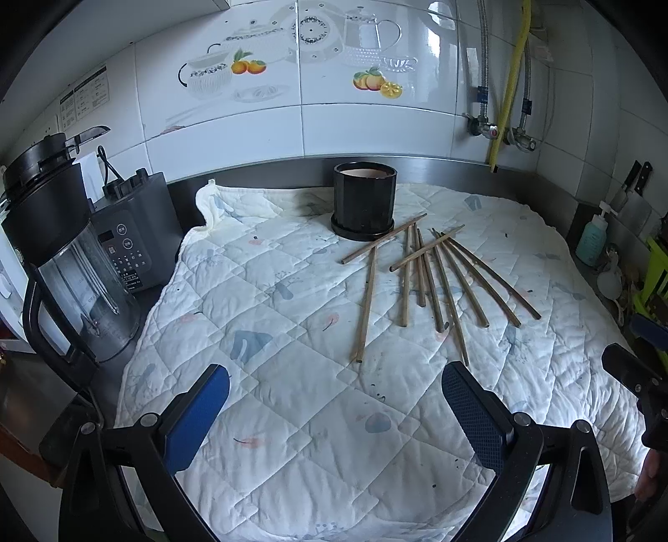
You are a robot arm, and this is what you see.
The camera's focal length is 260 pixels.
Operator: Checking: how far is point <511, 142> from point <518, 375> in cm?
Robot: 57.1 centimeters
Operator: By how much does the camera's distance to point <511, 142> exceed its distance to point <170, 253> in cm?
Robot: 8.3 centimeters
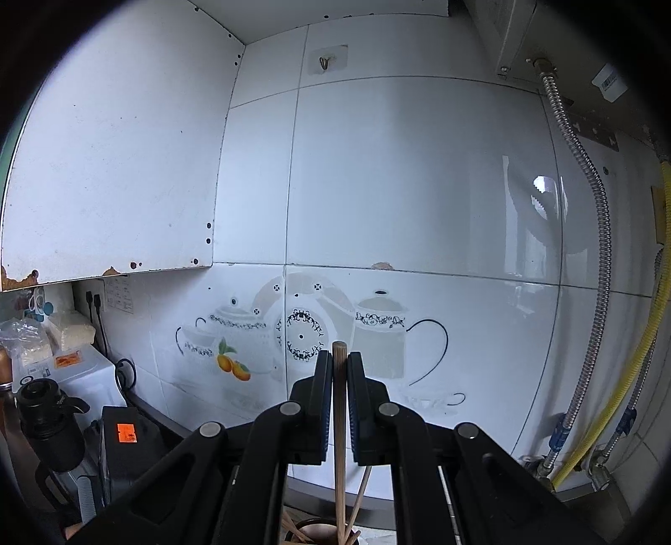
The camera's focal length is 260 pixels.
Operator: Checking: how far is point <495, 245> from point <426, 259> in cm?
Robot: 8.0 centimeters
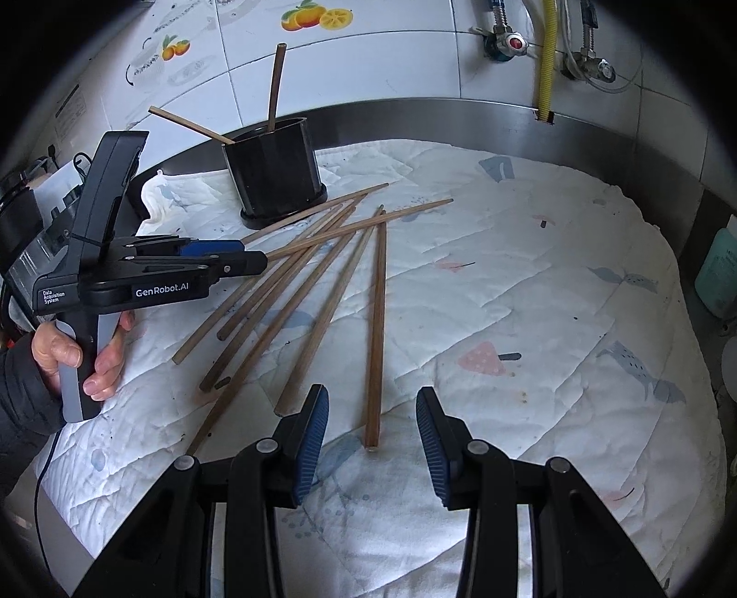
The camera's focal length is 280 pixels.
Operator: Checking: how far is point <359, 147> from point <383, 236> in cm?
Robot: 18.5 centimeters
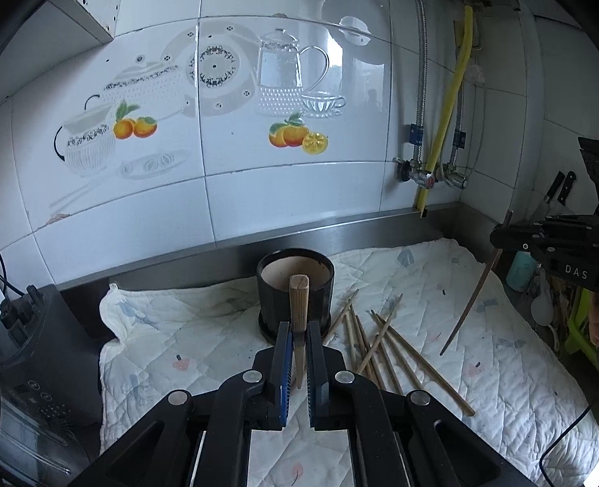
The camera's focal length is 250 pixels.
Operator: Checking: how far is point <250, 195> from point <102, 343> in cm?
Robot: 36.4 centimeters
